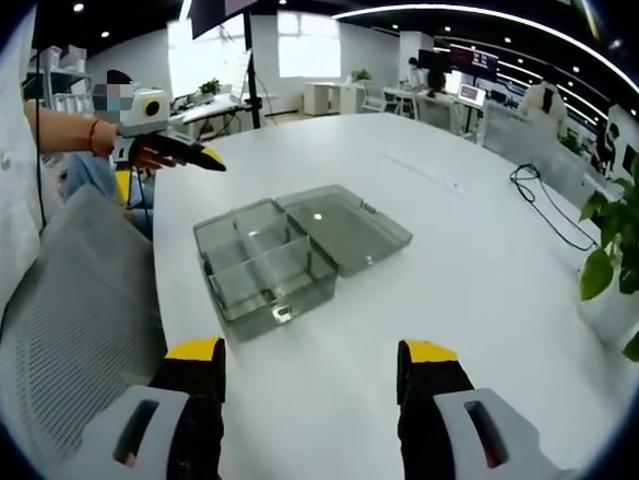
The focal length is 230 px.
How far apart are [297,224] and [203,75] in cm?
504.0

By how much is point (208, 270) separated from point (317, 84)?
487.9cm

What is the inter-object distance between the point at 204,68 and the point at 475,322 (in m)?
5.268

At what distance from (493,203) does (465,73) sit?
2605 millimetres

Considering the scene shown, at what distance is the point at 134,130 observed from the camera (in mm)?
206

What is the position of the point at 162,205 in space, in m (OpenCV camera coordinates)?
(-0.330, -0.074, 0.402)

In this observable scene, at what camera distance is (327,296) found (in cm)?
23.2

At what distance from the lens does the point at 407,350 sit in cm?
12.7

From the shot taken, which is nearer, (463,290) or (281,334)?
(281,334)

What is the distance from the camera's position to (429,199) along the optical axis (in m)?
0.404

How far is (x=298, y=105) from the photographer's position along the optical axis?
4.662m

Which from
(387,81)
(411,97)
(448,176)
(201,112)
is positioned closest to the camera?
(448,176)

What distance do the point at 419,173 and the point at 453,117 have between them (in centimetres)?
173.6

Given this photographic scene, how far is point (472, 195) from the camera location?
16.99 inches

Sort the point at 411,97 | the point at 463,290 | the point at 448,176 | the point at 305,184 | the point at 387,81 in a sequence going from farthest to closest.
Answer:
the point at 387,81 → the point at 411,97 → the point at 448,176 → the point at 305,184 → the point at 463,290

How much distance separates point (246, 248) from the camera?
0.272m

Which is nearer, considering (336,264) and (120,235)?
(336,264)

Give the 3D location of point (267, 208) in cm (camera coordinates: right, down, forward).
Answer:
(-7.3, -4.4, 31.4)

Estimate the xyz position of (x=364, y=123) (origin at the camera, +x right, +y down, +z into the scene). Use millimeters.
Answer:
(197, -506, 899)

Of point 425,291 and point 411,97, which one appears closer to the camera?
point 425,291

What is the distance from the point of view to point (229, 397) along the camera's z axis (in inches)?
6.18

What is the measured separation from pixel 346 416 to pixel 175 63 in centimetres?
538.7

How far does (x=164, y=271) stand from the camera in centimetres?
26.6
